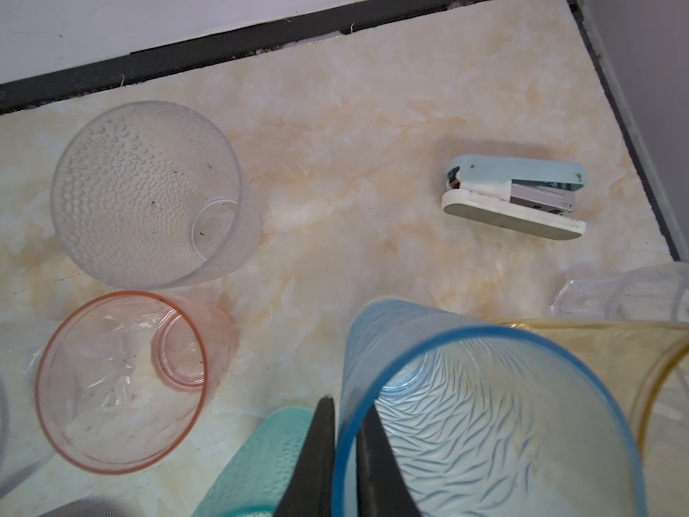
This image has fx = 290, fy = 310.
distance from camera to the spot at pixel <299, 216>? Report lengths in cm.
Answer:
About 22.3 centimetres from the camera.
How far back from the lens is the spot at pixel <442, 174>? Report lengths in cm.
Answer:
Depth: 23.3 centimetres.
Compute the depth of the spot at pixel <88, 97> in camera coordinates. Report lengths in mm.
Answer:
Maybe 221 millimetres.
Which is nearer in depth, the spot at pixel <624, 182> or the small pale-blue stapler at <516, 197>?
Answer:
The small pale-blue stapler at <516, 197> is in front.
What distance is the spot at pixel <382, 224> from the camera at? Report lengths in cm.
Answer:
Around 22.7 centimetres.
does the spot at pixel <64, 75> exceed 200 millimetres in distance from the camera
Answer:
Yes.
